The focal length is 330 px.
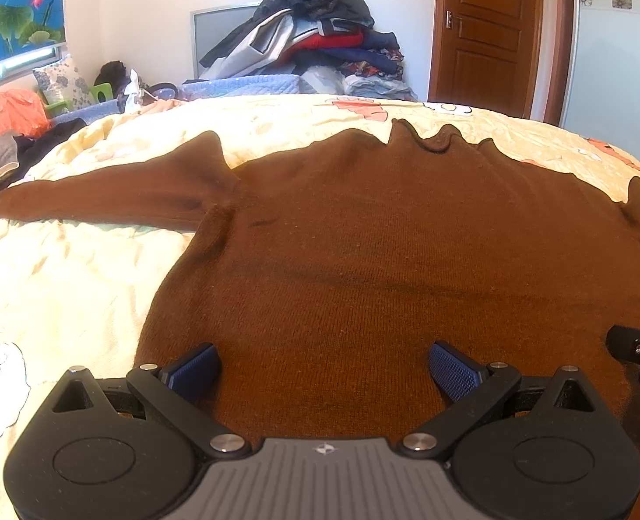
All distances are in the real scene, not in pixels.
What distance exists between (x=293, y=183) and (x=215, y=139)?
0.09m

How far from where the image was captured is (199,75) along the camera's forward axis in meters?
2.06

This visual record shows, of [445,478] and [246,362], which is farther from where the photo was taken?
[246,362]

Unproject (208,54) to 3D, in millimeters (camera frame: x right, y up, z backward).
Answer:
(-755, 1388, -1809)

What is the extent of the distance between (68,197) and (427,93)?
95.12 inches

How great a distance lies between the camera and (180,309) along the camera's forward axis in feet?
0.52

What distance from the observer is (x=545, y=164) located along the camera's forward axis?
0.36 m

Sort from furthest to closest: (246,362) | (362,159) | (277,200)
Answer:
1. (362,159)
2. (277,200)
3. (246,362)

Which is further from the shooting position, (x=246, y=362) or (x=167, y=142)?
(x=167, y=142)

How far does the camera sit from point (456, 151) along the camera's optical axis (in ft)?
1.08

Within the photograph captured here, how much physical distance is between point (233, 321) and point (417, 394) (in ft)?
0.30

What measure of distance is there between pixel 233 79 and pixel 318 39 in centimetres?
100.3

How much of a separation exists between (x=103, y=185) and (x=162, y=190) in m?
0.09

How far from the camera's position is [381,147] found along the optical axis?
33.6cm

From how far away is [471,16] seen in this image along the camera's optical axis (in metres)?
1.67

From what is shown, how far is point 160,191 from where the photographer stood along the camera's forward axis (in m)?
0.26

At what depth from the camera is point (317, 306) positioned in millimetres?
164

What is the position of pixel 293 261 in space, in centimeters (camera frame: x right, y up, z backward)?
(-1.5, -0.1, -19.1)

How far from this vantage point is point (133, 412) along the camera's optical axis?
0.08m

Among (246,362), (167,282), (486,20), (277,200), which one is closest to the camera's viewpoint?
(246,362)

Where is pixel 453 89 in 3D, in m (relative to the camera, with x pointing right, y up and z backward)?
(0.971, 1.261, -2.037)

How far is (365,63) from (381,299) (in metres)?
1.93

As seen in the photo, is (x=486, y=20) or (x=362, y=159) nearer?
(x=362, y=159)
